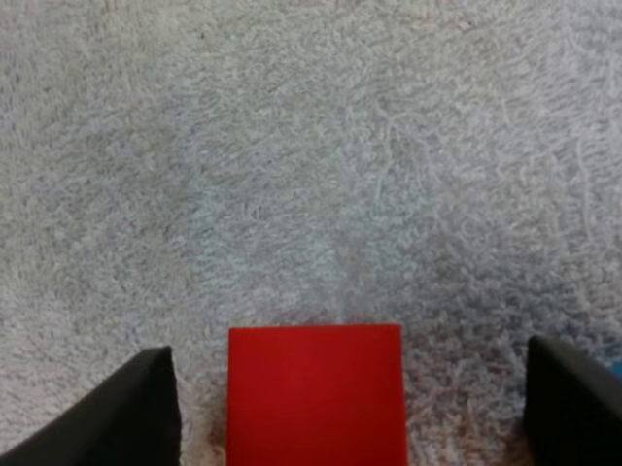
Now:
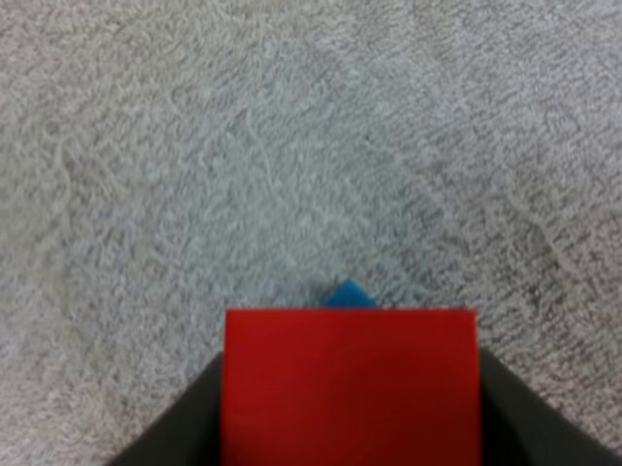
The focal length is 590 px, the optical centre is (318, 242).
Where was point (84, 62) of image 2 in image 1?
[428, 51]
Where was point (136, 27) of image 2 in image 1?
[487, 32]
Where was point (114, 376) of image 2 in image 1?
hidden
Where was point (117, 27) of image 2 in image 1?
[467, 27]
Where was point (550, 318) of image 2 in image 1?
out of view
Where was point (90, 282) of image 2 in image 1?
[382, 258]
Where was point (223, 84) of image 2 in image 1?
[558, 108]
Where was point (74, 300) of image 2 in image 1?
[363, 271]
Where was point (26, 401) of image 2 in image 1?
hidden
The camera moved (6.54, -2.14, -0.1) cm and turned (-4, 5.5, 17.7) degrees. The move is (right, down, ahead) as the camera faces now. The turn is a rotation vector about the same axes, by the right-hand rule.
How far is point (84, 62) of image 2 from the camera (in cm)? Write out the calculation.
In image 1: (428, 51)
Lens distortion: small
Without the rotation = (428, 51) rotated by (4, -5.5, -17.7) degrees = (303, -10)
Parallax in x = 303 - 84 = 219 px
Pixels from centre = 303 - 318 = -15 px
Depth = (focal length · move right - pixels from centre · move ahead) / parallax = (590 · 6.54 - (-15) · (-0.1)) / 219 = (3858.6 - 1.5) / 219 = 3857.1 / 219 = 17.6 cm
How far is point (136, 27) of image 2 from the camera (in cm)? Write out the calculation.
In image 1: (487, 32)
Lens distortion: small
Without the rotation = (487, 32) rotated by (4, -5.5, -17.7) degrees = (354, -45)
Parallax in x = 354 - 136 = 218 px
Pixels from centre = 354 - 318 = 36 px
Depth = (focal length · move right - pixels from centre · move ahead) / parallax = (590 · 6.54 - 36 · (-0.1)) / 218 = (3858.6 - (-3.6)) / 218 = 3862.2 / 218 = 17.7 cm
